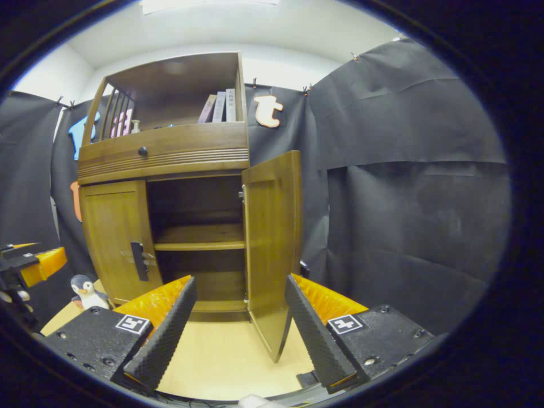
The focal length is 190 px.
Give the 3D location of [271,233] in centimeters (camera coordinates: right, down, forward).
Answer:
(-0.1, 5.4, 28.4)

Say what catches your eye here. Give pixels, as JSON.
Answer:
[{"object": "penguin toy", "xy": [84, 292]}]

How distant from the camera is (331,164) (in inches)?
40.51

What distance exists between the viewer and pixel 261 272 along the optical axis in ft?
1.16

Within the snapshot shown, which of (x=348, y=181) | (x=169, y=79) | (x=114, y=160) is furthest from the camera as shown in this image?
(x=348, y=181)

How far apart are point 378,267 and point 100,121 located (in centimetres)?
175.1

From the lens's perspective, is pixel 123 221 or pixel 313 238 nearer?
pixel 123 221

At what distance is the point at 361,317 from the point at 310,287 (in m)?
0.06

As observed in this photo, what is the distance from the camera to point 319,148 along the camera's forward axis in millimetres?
1123

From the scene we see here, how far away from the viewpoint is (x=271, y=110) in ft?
3.32

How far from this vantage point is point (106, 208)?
0.36 m

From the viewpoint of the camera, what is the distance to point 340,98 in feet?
2.68

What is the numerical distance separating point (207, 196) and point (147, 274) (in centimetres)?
47.2

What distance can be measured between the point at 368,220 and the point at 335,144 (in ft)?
1.68

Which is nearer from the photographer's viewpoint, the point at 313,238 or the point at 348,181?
the point at 348,181

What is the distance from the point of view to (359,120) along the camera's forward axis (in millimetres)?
738

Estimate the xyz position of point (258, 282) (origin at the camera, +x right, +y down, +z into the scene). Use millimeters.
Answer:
(-26, 208, 385)

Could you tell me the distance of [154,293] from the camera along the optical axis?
93 millimetres
